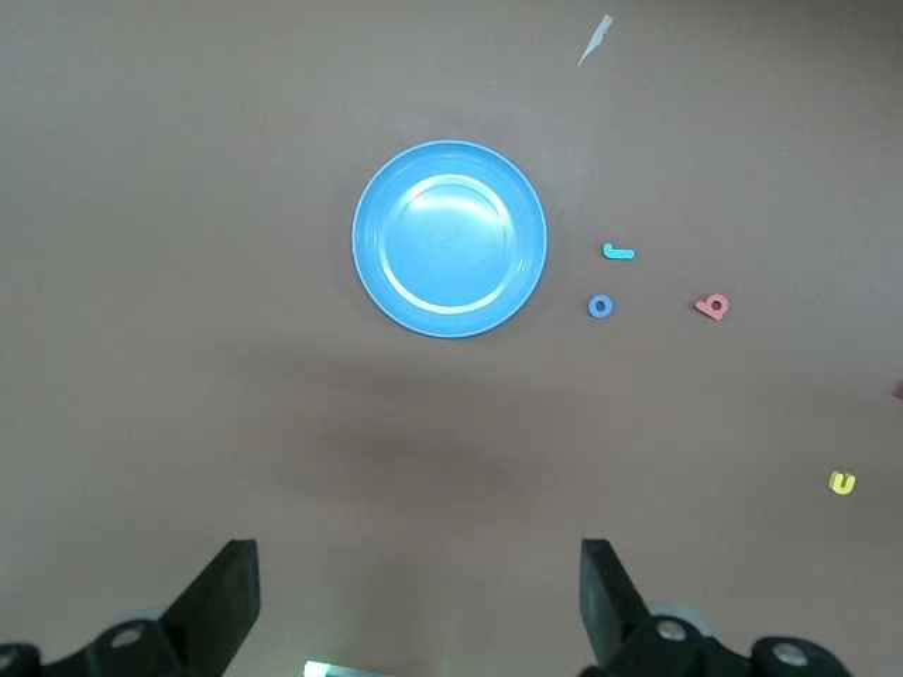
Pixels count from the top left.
Q1. the blue plate how wide
I need it in inches. Number only.
A1. 7.7

